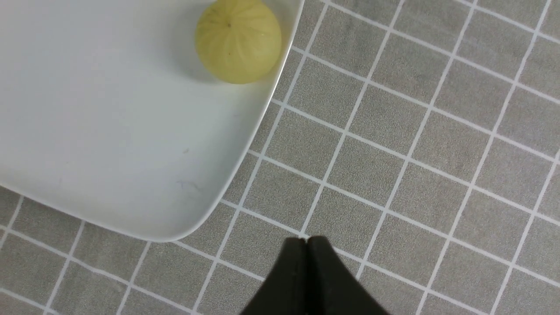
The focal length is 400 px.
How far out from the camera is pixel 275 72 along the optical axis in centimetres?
26.5

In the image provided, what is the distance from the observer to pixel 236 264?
0.911 feet

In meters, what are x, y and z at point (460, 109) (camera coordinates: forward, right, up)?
(0.285, 0.123, 0.040)

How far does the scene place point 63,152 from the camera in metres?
0.273

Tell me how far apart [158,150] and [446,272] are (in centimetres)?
21.8

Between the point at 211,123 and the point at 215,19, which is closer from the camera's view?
the point at 215,19

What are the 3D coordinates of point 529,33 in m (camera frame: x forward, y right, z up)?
(0.288, 0.174, 0.095)

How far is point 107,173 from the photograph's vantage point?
10.78 inches

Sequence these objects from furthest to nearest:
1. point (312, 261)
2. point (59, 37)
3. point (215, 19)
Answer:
point (59, 37)
point (215, 19)
point (312, 261)

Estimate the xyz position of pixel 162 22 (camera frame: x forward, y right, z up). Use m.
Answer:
(0.278, -0.088, 0.100)

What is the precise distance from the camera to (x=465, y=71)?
0.937 feet

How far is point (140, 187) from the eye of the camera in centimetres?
27.4

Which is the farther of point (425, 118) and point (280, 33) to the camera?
point (425, 118)

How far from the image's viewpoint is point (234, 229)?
278 millimetres

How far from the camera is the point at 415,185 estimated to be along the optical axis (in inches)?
11.10

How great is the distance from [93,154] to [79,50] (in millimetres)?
73

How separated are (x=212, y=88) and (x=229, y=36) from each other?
4.7 cm

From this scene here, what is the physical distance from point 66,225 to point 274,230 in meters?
0.144

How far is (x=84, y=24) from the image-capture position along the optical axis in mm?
277

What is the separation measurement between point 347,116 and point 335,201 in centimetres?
6.1

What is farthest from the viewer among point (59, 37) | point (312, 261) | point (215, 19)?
point (59, 37)

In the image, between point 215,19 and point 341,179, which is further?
point 341,179

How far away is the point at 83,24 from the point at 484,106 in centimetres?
28.7
